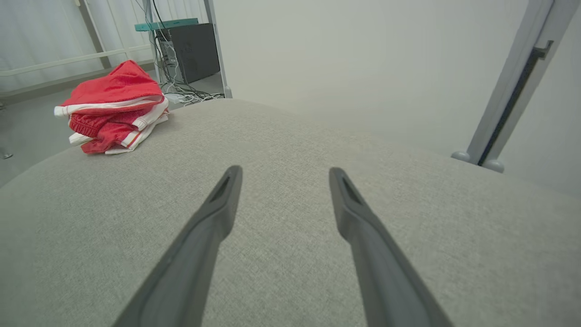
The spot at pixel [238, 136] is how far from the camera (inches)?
14.5 inches

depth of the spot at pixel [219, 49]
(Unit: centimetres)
97.9 centimetres

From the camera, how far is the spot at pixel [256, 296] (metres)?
0.162 metres

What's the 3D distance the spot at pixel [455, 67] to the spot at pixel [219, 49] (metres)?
0.889 metres

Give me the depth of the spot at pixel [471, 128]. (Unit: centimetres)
50.3 centimetres

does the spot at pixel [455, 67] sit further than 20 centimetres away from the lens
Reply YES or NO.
YES

